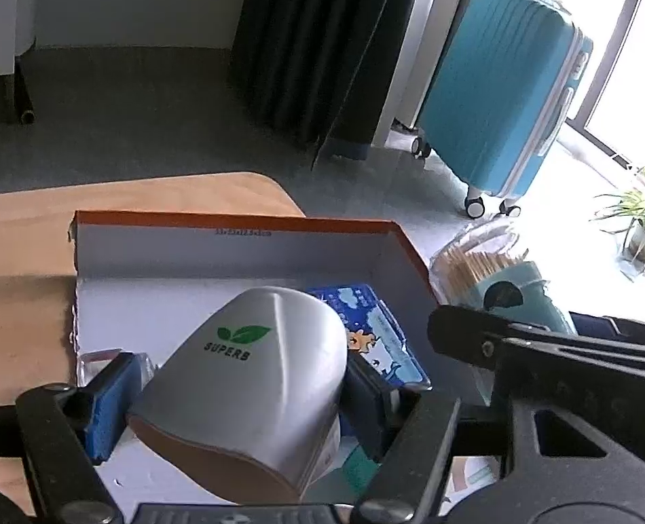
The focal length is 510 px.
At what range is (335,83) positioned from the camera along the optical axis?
118.2 centimetres

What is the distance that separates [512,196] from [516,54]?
39.1 centimetres

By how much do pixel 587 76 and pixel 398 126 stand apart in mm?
1325

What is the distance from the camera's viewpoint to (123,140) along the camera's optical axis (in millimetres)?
1126

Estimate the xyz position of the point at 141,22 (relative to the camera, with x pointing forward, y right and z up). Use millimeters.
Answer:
(1364, -533, 741)

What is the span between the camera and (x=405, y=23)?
1.12 m

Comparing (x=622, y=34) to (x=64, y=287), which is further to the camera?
(x=622, y=34)

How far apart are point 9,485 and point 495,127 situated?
1290 millimetres

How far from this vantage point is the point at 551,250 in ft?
4.60

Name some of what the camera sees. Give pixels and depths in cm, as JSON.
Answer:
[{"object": "blue patterned packet", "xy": [371, 326], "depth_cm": 29.8}, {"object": "jar", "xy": [506, 286], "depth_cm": 17.4}, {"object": "white cup", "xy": [248, 401], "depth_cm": 11.0}, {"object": "orange-edged cardboard box", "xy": [242, 225], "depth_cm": 31.9}]

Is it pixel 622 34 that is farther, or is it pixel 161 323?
pixel 622 34

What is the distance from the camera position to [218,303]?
0.32 m

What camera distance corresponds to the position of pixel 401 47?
1.17 m

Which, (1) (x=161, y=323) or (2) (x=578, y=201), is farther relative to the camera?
(2) (x=578, y=201)

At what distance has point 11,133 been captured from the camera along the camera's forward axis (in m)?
1.01

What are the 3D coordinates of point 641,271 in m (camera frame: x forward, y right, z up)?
(1.571, 1.161, -0.040)

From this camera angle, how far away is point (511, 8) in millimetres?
1158
